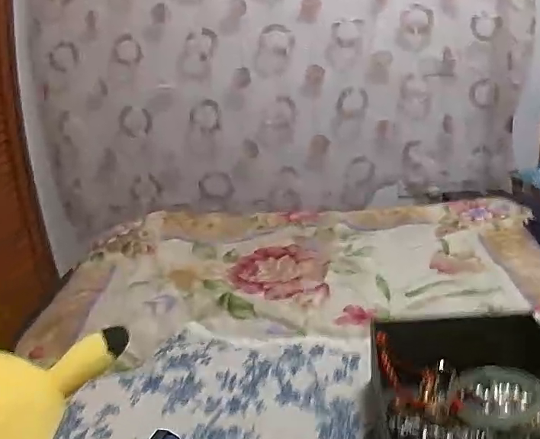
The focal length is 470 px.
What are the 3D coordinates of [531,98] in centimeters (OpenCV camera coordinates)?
(124.2, -64.8, 201.5)

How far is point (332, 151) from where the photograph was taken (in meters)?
2.115

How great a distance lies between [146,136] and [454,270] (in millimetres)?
1520

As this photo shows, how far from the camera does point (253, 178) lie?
84.61 inches

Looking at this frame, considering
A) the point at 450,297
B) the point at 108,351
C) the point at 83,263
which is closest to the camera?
the point at 108,351

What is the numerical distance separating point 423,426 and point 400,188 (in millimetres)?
1996

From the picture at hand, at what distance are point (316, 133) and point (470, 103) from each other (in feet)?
2.383

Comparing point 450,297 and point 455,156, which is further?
point 455,156

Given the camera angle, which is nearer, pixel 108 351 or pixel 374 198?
pixel 108 351

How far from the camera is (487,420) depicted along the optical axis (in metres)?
0.251

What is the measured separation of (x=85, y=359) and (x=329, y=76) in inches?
66.24

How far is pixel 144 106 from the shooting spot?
2.028 m

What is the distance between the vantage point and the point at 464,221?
1321 mm

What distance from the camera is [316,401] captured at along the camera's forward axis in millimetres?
335

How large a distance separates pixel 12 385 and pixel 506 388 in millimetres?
571

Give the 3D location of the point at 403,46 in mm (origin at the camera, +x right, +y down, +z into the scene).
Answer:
(550, -790, 1941)

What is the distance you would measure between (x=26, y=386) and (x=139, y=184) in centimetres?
167.8

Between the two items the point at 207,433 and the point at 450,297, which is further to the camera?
the point at 450,297

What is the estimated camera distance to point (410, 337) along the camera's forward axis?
0.326 metres

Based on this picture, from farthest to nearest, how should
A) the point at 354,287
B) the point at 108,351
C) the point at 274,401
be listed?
the point at 354,287 > the point at 108,351 > the point at 274,401

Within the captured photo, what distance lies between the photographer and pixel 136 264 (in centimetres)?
120.9

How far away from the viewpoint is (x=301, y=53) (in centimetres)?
196.8

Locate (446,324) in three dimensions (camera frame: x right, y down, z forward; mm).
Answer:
(129, 76, 321)
